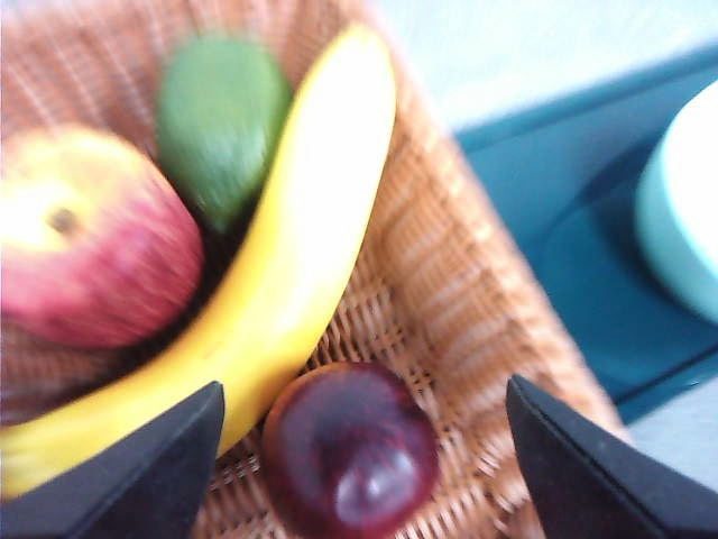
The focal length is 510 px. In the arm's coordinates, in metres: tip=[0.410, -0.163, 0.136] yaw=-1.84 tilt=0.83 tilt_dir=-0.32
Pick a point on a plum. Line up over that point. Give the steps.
Plum: pixel (349, 449)
Going straight down, the gripper lands at: (363, 421)
Error right in the picture ~ -0.005 m
Error up in the picture ~ -0.008 m
Picture right, in the arm's axes = (cos(yaw), sin(yaw)) = (cos(-1.84), sin(-1.84)) = (-0.266, -0.964)
Picture up, in the arm's axes = (-sin(yaw), cos(yaw)) = (0.964, -0.266)
Move = error right * picture right + error up * picture up = -0.005 * (-0.266, -0.964) + (-0.008) * (0.964, -0.266) = (-0.006, 0.007) m
Goal = tip + move = (0.410, -0.163) + (-0.006, 0.007) = (0.404, -0.156) m
Length of the move = sqrt((-0.006)**2 + 0.007**2) = 0.009 m
Lined up before the move (within 0.02 m)? 0.009 < 0.02, so yes
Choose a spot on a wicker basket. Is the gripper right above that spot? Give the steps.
Wicker basket: pixel (449, 292)
Going straight down, the gripper lands at: (363, 421)
Error right in the picture ~ 0.035 m
Error up in the picture ~ 0.056 m
Picture right, in the arm's axes = (cos(yaw), sin(yaw)) = (cos(-1.84), sin(-1.84)) = (-0.266, -0.964)
Picture up, in the arm's axes = (-sin(yaw), cos(yaw)) = (0.964, -0.266)
Move = error right * picture right + error up * picture up = 0.035 * (-0.266, -0.964) + 0.056 * (0.964, -0.266) = (0.045, -0.049) m
Goal = tip + move = (0.410, -0.163) + (0.045, -0.049) = (0.455, -0.212) m
Length of the move = sqrt(0.045**2 + (-0.049)**2) = 0.067 m
Lined up (within 0.02 m)? 0.067 >= 0.02, so no
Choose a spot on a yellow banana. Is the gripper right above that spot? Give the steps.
Yellow banana: pixel (292, 258)
Going straight down, the gripper lands at: (363, 421)
Error right in the picture ~ -0.027 m
Error up in the picture ~ 0.059 m
Picture right, in the arm's axes = (cos(yaw), sin(yaw)) = (cos(-1.84), sin(-1.84)) = (-0.266, -0.964)
Picture up, in the arm's axes = (-sin(yaw), cos(yaw)) = (0.964, -0.266)
Move = error right * picture right + error up * picture up = -0.027 * (-0.266, -0.964) + 0.059 * (0.964, -0.266) = (0.064, 0.010) m
Goal = tip + move = (0.410, -0.163) + (0.064, 0.010) = (0.474, -0.153) m
Length of the move = sqrt(0.064**2 + 0.010**2) = 0.065 m
Lined up (within 0.02 m)? 0.065 >= 0.02, so no
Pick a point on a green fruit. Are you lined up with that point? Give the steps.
Green fruit: pixel (218, 112)
Going straight down, the gripper lands at: (363, 421)
Error right in the picture ~ -0.058 m
Error up in the picture ~ 0.116 m
Picture right, in the arm's axes = (cos(yaw), sin(yaw)) = (cos(-1.84), sin(-1.84)) = (-0.266, -0.964)
Picture up, in the arm's axes = (-sin(yaw), cos(yaw)) = (0.964, -0.266)
Move = error right * picture right + error up * picture up = -0.058 * (-0.266, -0.964) + 0.116 * (0.964, -0.266) = (0.127, 0.025) m
Goal = tip + move = (0.410, -0.163) + (0.127, 0.025) = (0.537, -0.138) m
Length of the move = sqrt(0.127**2 + 0.025**2) = 0.129 m
Lined up (within 0.02 m)? 0.129 >= 0.02, so no
